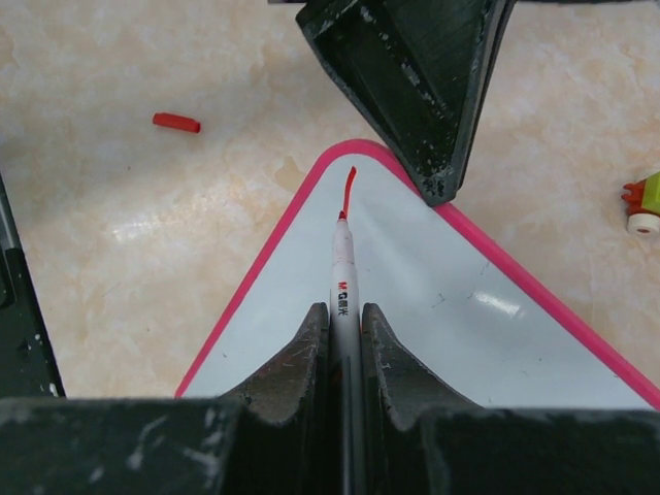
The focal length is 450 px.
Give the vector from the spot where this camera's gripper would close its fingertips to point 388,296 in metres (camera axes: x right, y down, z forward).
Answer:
(0.021, 0.002, 0.066)

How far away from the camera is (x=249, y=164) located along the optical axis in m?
0.430

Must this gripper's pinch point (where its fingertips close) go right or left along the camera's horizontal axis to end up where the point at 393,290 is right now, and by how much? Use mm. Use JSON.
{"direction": "right", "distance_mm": 24}

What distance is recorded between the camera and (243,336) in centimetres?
27.8

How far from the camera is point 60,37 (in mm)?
457

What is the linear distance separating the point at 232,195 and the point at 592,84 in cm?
39.3

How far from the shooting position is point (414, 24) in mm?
147

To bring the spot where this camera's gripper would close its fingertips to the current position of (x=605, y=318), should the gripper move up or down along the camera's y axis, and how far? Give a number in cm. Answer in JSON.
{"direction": "down", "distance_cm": 4.5}

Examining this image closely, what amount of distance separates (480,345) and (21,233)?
0.408m

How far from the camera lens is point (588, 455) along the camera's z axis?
0.100 ft

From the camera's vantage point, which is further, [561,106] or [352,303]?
[561,106]

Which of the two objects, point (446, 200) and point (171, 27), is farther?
point (171, 27)

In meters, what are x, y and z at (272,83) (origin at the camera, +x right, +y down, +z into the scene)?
(-0.056, -0.164, 0.449)

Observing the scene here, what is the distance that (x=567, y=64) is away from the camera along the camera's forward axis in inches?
18.11

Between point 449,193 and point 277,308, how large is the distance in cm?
12.6

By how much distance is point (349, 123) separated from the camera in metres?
0.440

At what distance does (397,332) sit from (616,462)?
0.193 meters

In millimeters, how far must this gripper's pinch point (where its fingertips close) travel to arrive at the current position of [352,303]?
13

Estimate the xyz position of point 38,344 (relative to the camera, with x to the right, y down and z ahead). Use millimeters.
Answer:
(-245, 82, 391)

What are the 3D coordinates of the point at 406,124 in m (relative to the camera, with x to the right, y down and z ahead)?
(0.029, -0.046, 0.165)

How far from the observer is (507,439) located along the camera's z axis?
0.103 feet

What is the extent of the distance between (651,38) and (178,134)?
1.700ft

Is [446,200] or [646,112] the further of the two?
[646,112]

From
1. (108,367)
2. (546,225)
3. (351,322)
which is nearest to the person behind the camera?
(351,322)

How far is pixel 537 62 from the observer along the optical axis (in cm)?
46.0

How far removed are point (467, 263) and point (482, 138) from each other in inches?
11.41

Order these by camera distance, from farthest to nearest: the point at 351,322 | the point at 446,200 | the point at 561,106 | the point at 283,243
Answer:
the point at 561,106 > the point at 283,243 > the point at 446,200 > the point at 351,322
